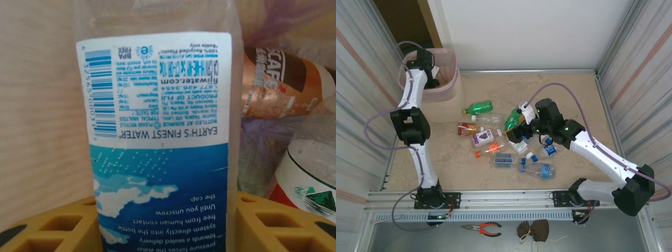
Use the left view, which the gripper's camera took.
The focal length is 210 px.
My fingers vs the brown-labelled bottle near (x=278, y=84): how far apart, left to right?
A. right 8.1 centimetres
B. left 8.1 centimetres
A. right 8.1 centimetres
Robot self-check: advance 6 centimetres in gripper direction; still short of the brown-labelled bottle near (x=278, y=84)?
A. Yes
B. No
A. Yes
